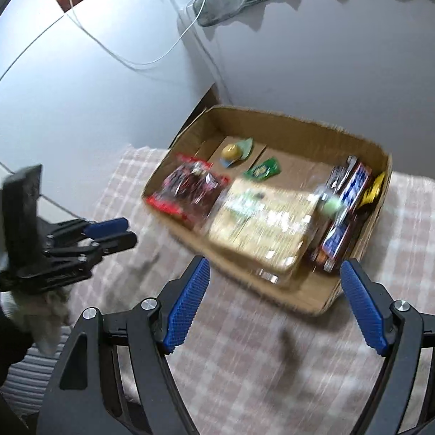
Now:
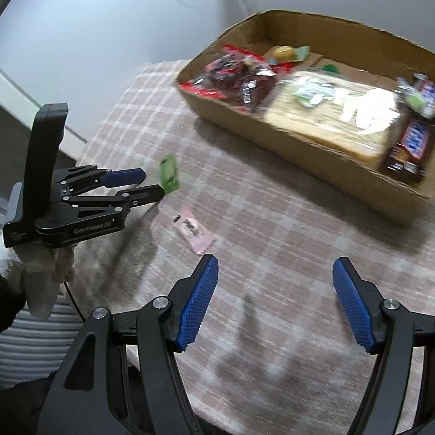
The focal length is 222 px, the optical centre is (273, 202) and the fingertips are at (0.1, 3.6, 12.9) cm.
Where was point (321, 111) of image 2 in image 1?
[248, 230]
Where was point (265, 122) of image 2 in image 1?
[208, 240]
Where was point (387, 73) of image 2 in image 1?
[323, 159]
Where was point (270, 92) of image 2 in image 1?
[213, 206]
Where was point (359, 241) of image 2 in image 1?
[288, 325]
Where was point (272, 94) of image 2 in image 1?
[214, 209]
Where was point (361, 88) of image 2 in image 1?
[285, 199]
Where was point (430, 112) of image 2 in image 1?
[347, 211]
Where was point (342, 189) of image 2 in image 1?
[268, 298]
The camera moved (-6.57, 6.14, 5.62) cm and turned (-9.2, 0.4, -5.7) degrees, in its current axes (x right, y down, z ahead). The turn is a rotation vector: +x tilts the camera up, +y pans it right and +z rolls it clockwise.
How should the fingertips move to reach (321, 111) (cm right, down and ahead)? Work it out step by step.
Match in image 1: (248, 230)
Lens distortion: too large to triangulate
Estimated depth ≈ 16.1 cm
Right of the camera ≈ 3.8 cm
Down from the camera ≈ -7.2 cm
Offset = (right, down, depth) − fingertips = (3.8, -7.2, 16.1) − (0.1, 3.6, 12.9) = (3.7, -10.8, 3.2) cm
Would the fingertips close on that exact spot? no
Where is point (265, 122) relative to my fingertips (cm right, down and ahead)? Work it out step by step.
Match in image 1: (208, 240)
Lens distortion: too large to triangulate
Estimated depth ≈ 15.7 cm
Right of the camera ≈ -0.5 cm
Down from the camera ≈ -6.0 cm
Offset = (right, down, depth) − fingertips = (-0.5, -6.0, 15.7) − (0.1, 3.6, 12.9) = (-0.6, -9.6, 2.8) cm
Would the fingertips close on that exact spot? no
